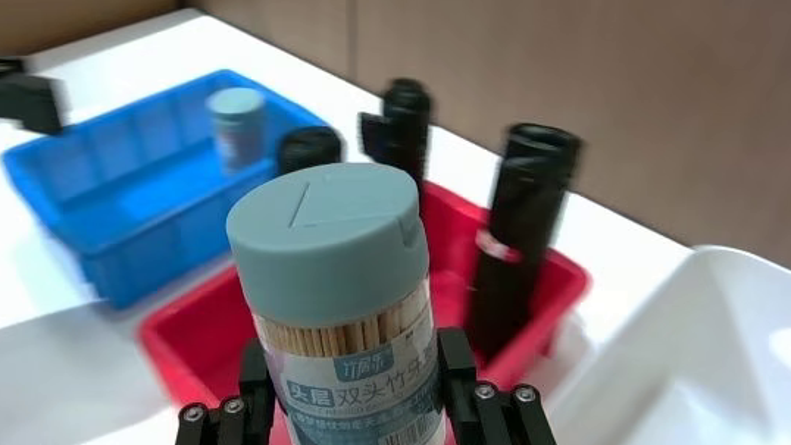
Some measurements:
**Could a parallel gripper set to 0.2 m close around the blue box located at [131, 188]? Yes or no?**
no

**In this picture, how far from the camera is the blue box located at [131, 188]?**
0.565 m

